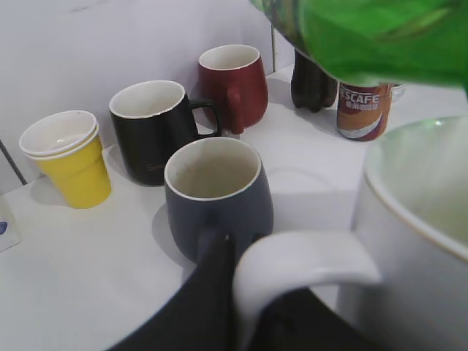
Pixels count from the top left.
Once the picture is given a quarter turn to the right, is the red mug located at (231, 73) positioned lower or higher than the bottle located at (314, 89)?
Higher
Which direction, left or right from the camera's perspective, does the bottle located at (314, 89) travel if someone pushes it directly away from the handle located at (199, 102)?
Right
